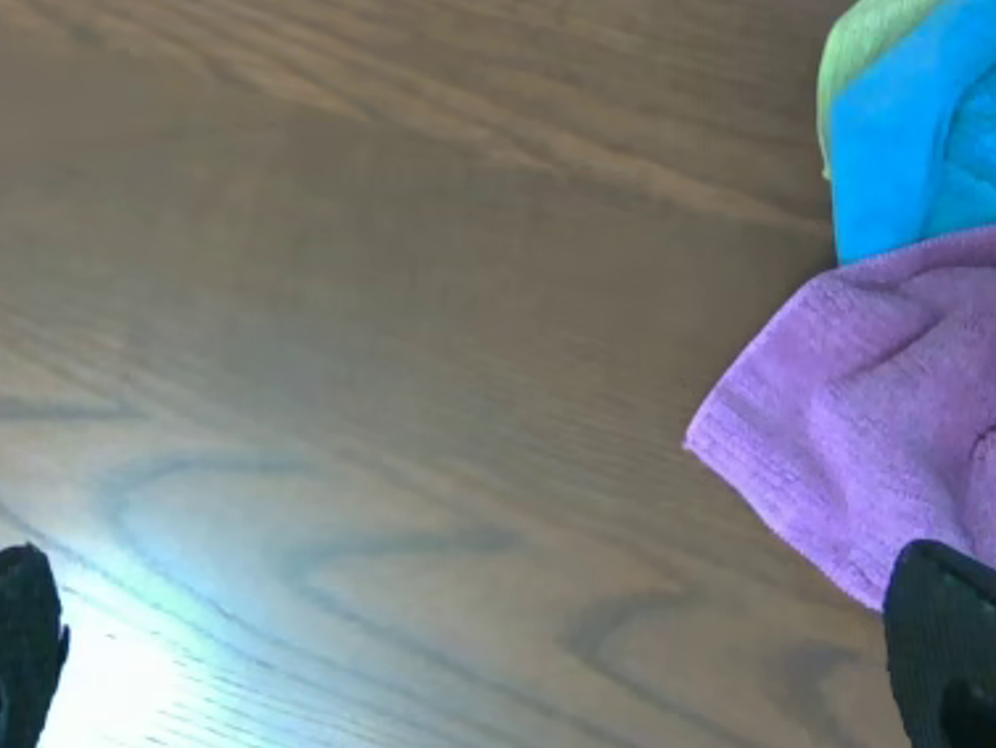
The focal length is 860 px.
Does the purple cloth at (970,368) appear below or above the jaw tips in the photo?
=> In the photo, the purple cloth at (970,368) is above the jaw tips.
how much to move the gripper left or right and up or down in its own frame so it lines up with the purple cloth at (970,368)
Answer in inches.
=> It's 8.2 in to the right and 3.9 in down.
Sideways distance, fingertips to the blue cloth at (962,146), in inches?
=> Probably 8.8 in to the right.
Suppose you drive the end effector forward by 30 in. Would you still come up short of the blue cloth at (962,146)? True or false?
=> False
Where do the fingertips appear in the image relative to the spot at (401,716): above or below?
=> In the image, the fingertips are above the spot at (401,716).
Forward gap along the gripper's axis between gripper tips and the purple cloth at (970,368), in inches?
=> Roughly 9.2 in ahead of the tips.
